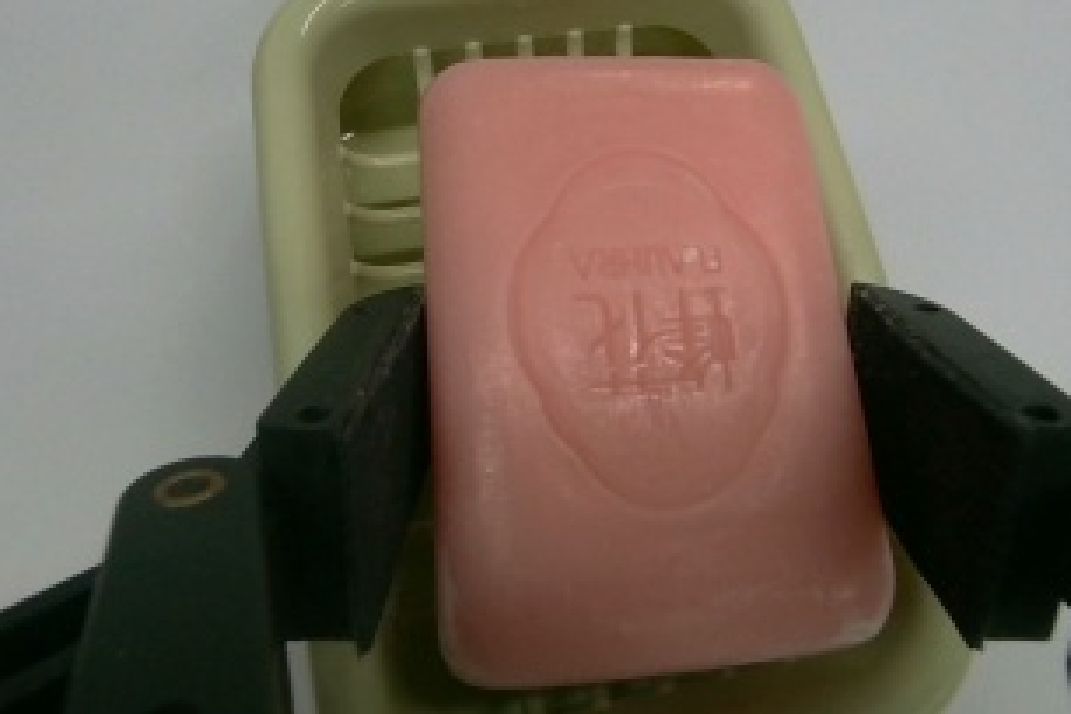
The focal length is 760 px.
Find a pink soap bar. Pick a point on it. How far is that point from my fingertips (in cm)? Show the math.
Where the fingertips would meet: pixel (621, 348), depth ≈ 11.4 cm
Pink soap bar: pixel (663, 530), depth ≈ 7.7 cm
Forward = object depth - fingertip depth = 7.7 - 11.4 = -3.7 cm
Right of the fingertips ≈ 0.1 cm
Down from the fingertips ≈ 1.6 cm
Distance = sqrt(forward^2 + right^2 + down^2) = sqrt((-3.7)^2 + 0.1^2 + 1.6^2) = 4.0 cm
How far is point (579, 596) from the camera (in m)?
0.075
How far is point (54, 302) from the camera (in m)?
0.130
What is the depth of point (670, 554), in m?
0.077
